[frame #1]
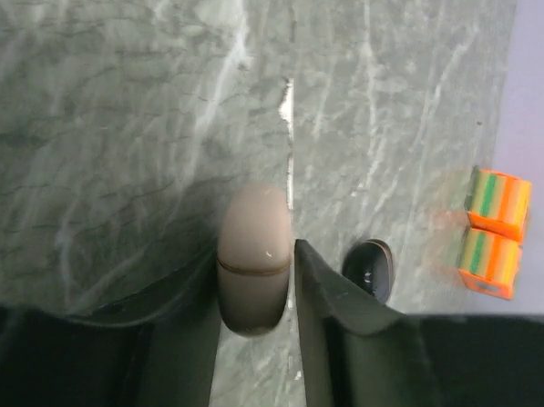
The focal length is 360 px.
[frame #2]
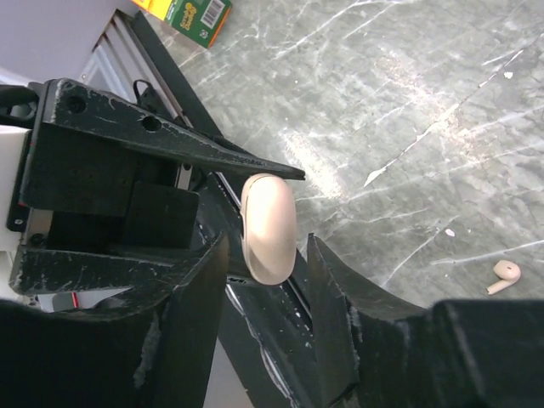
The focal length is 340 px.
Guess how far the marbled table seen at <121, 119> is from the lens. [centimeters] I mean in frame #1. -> Approximately 11.1 cm.
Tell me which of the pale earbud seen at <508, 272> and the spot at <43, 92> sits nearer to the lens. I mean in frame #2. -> Pretty sure it's the spot at <43, 92>.
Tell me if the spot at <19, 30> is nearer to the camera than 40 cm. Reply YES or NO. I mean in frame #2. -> NO.
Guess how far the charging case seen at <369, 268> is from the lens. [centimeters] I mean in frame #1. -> Around 23.1 cm.
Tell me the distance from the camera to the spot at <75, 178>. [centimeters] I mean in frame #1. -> 10.4 cm, roughly.
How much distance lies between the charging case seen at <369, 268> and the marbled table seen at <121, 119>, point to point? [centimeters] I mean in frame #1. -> They're about 17.7 cm apart.
